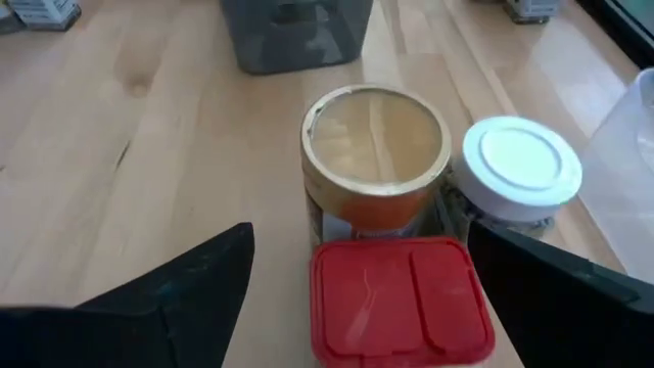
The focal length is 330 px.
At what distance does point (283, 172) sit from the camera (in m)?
0.26

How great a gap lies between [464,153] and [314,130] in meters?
0.06

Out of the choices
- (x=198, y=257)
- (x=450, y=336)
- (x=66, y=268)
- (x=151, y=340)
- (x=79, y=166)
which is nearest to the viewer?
(x=151, y=340)

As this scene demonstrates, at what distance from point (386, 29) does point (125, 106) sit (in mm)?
273

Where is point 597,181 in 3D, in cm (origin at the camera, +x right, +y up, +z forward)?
(20.4, 0.3, 25.1)

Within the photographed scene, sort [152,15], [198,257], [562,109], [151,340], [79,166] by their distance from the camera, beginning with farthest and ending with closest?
[152,15], [562,109], [79,166], [198,257], [151,340]

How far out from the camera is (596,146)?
0.27 metres

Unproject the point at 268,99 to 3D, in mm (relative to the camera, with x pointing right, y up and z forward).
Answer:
(-53, 76, 300)

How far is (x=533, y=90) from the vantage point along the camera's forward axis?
1.017 ft

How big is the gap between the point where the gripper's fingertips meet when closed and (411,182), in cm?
2.8

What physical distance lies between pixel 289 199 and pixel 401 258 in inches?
4.90

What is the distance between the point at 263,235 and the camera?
0.23 meters

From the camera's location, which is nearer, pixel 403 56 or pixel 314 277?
pixel 314 277

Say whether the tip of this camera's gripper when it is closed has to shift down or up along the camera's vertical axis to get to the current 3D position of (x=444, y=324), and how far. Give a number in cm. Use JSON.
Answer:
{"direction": "down", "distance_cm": 3.1}

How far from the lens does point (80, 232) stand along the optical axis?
22.5 centimetres

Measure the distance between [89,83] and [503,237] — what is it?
0.36 metres

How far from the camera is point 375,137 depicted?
13.3cm

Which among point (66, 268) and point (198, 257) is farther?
point (66, 268)

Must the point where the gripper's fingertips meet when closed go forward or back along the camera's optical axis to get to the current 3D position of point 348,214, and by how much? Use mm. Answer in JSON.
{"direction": "forward", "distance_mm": 19}

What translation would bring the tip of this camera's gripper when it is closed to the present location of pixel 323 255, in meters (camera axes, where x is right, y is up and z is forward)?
(-0.012, -0.010, 0.025)

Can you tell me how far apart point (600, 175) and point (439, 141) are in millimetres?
209

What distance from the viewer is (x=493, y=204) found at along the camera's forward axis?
0.408 feet

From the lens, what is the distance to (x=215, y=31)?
35.9 cm

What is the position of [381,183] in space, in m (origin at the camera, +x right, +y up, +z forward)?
(0.019, 0.000, 0.119)

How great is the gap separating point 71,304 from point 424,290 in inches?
8.13

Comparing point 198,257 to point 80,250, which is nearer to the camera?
point 198,257

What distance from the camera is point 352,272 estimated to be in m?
0.13
